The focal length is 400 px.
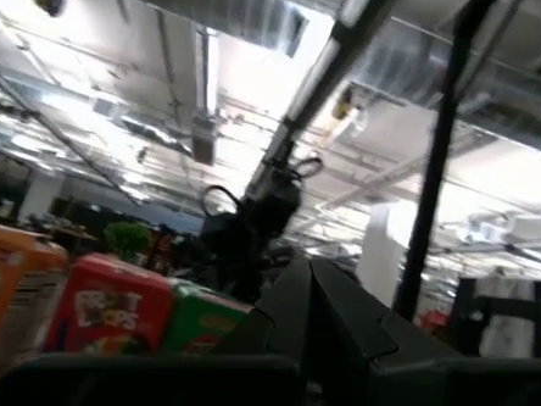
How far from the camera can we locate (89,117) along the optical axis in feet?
16.894

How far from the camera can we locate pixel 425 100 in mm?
2405

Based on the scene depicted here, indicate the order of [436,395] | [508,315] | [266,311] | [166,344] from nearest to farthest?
[436,395]
[266,311]
[166,344]
[508,315]

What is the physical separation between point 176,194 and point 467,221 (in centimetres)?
364.4

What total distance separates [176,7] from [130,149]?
3.321 meters

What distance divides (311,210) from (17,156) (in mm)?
3905

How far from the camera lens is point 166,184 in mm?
5305

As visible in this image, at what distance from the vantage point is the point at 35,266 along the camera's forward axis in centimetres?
29.0

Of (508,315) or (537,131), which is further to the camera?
(537,131)

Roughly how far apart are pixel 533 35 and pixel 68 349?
107.05 inches

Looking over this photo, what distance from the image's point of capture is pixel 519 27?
2162 millimetres

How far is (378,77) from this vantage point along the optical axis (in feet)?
7.682

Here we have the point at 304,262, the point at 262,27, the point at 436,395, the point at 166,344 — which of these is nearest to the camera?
the point at 436,395

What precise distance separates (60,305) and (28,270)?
0.039m

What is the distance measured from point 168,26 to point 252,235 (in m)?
3.067

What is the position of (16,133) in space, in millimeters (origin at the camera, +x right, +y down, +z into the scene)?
(-3295, -900, 5144)

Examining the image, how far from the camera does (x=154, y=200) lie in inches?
208.21

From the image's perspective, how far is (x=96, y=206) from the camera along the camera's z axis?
5.161 m

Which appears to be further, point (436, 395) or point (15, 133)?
point (15, 133)

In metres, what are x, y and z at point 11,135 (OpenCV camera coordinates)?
(-3.365, -0.871, 5.154)

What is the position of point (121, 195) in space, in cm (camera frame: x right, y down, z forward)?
(-197.7, -9.6, 525.6)

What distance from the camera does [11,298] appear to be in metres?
0.273

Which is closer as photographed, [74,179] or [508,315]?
[508,315]
